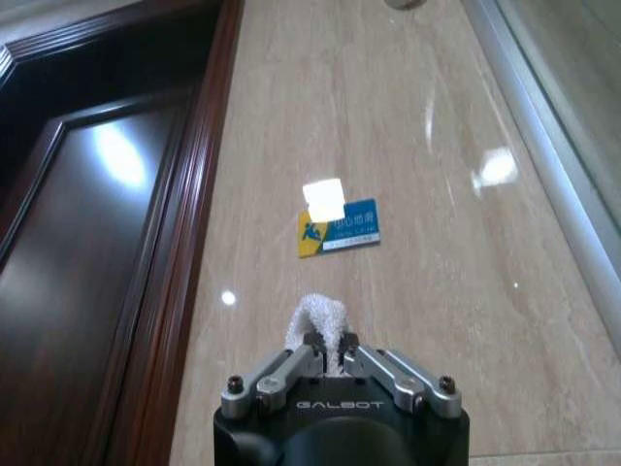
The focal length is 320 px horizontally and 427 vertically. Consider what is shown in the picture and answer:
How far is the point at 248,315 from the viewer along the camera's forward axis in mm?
439

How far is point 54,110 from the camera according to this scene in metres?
1.010

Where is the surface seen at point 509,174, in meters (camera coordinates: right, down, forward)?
(0.283, -0.069, 0.447)

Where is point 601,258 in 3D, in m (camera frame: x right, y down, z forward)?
(0.320, 0.017, 0.346)

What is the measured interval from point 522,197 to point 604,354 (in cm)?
16.8

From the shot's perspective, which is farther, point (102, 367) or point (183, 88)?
point (183, 88)

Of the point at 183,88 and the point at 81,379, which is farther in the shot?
the point at 183,88

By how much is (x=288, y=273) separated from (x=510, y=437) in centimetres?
29.5

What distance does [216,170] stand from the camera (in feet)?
1.916

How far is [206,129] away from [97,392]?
0.405 metres

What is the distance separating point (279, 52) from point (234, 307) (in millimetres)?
468

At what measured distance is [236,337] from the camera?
1.404 feet

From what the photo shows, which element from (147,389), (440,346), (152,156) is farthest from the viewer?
(152,156)

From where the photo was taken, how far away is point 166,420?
37.8cm

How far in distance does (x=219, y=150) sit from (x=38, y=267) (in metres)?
0.502

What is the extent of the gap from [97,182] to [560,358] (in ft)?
3.208

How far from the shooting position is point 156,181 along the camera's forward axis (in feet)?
2.503

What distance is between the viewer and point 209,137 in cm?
60.5

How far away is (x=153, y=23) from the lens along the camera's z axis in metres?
0.900

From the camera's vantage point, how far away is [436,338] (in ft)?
1.218

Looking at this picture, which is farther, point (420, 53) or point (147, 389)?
point (420, 53)

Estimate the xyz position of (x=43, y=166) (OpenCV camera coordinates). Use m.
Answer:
(-0.772, -0.156, 0.903)

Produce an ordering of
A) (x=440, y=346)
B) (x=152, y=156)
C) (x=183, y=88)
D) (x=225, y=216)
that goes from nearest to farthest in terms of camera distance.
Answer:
(x=440, y=346) → (x=225, y=216) → (x=152, y=156) → (x=183, y=88)
